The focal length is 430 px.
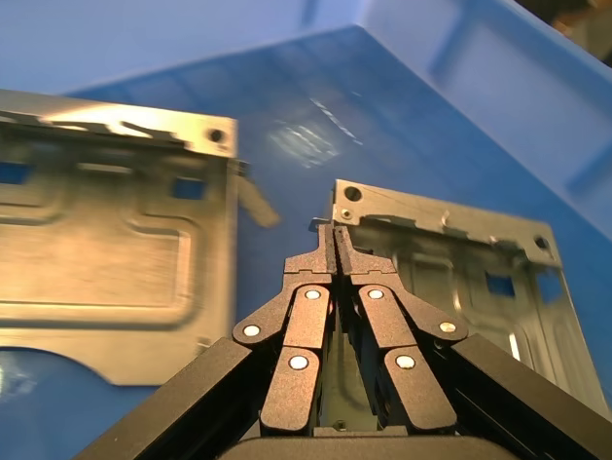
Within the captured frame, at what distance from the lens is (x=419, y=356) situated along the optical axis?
89 mm

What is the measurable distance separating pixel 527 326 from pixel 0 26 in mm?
270

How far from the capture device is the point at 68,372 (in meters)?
0.15

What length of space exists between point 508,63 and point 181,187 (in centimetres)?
21.2

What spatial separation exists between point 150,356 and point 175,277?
0.108 feet

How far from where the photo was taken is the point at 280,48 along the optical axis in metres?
0.29

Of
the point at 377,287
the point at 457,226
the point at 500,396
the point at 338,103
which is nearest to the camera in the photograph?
the point at 500,396

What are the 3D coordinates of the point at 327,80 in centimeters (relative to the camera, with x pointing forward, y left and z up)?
(28.4, -1.4, 10.0)

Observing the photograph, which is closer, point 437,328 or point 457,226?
point 437,328

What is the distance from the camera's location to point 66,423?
0.14 metres

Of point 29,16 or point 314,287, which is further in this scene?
point 29,16

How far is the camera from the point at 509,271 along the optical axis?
7.90 inches

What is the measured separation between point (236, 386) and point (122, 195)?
12.8cm

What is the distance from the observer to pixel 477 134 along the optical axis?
0.29m

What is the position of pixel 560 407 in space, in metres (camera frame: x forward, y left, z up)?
(0.074, -0.045, -0.032)

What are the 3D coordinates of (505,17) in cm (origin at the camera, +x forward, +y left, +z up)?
(25.2, -12.0, 12.8)

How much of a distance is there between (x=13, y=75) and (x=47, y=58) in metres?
0.02

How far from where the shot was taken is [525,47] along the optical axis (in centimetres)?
25.1

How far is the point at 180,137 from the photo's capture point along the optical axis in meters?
0.19

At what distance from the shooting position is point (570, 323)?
0.634 feet

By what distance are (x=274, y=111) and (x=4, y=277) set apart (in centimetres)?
16.1

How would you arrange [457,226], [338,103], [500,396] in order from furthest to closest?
1. [338,103]
2. [457,226]
3. [500,396]

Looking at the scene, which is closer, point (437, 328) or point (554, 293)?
point (437, 328)
